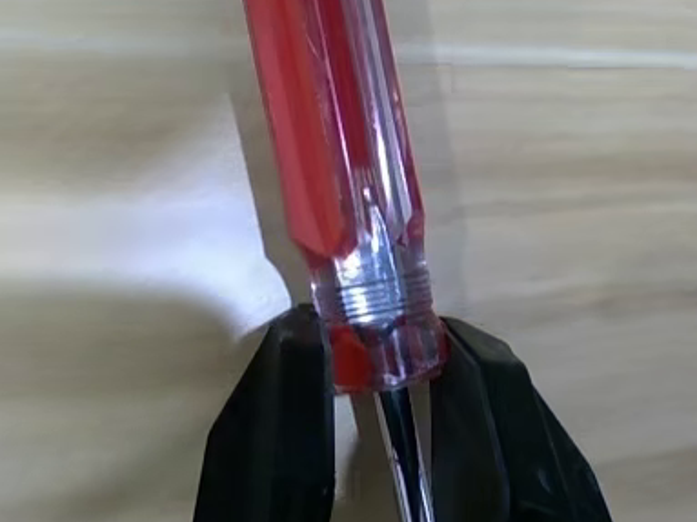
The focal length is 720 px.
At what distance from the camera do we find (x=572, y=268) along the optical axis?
14.1 centimetres

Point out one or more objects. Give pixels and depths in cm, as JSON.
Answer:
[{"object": "red-handled screwdriver", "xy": [332, 79], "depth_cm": 10.5}]

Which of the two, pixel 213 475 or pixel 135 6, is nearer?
pixel 213 475

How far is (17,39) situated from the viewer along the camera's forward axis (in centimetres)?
12.8

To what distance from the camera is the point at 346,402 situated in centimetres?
12.6

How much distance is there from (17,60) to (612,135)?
0.374ft

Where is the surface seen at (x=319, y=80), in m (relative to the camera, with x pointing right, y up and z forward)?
(-0.004, 0.026, 0.105)

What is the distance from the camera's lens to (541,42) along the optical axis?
14.9cm

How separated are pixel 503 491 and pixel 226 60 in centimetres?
9.4

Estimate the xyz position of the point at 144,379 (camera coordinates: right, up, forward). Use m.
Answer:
(-0.035, -0.020, 0.122)

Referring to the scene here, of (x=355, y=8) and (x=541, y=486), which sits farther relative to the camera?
(x=355, y=8)

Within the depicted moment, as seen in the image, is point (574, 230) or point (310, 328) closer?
point (310, 328)

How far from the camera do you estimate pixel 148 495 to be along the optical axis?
0.389 ft

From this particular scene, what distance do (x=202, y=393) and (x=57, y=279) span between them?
3.2 centimetres

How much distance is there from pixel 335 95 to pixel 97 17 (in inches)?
2.18

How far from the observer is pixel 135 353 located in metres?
0.12

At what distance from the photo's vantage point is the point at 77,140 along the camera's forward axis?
127 millimetres

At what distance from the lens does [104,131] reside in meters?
0.13
